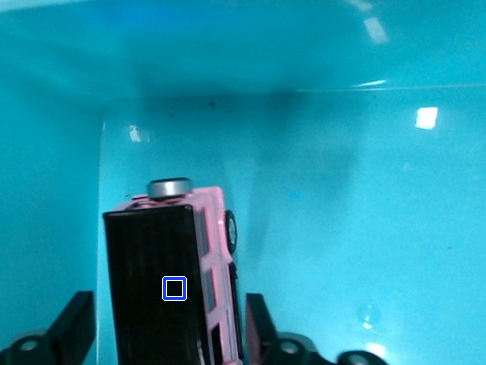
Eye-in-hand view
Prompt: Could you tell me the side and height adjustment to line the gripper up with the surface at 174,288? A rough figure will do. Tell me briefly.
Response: The move is 3 millimeters right and 19 millimeters up.

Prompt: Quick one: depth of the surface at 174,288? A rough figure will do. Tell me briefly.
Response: Maybe 141 millimeters.

